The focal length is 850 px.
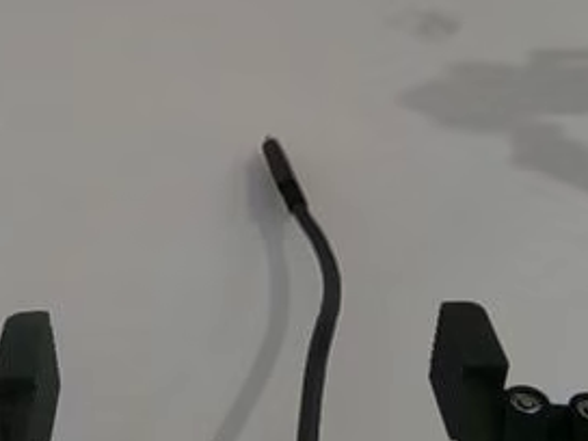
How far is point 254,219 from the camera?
1.047 ft

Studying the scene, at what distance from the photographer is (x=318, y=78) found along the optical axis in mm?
378

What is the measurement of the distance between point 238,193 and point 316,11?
0.13 m

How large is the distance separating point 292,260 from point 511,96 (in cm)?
12.6

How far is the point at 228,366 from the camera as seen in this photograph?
10.62 inches

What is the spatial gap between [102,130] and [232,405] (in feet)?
0.49

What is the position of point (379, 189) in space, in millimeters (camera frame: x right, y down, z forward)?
(32, -11, 329)

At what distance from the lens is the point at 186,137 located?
1.155 feet

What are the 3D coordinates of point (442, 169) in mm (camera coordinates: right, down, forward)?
(56, -19, 335)

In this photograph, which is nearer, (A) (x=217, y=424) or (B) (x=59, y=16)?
(A) (x=217, y=424)

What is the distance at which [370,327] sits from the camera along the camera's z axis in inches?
11.17

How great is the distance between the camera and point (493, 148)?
34.2 cm

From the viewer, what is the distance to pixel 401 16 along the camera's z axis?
1.349ft

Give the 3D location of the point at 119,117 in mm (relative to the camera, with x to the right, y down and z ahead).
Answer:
(-74, -43, 361)

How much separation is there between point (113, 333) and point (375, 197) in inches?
4.41

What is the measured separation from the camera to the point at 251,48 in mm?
396

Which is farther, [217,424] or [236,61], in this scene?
[236,61]

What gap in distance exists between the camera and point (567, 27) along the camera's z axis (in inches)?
15.67

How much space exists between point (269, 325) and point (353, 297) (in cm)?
3.1

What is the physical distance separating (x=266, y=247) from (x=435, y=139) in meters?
0.09
